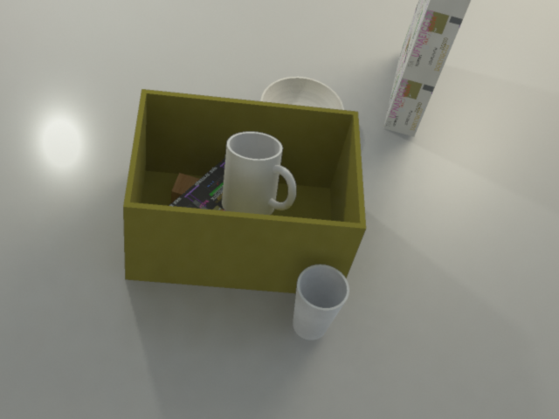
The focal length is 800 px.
Looking at this photo, what's the depth of the cup seen at (320, 293) in centimeters? Roughly is fine. 107 cm
Looking at this photo, what's the depth of the spot at pixel (143, 107) in centimeters? Roughly is fine. 106 cm
Looking at this photo, what's the depth of the spot at pixel (369, 239) in centimeters? Roughly is fine. 120 cm
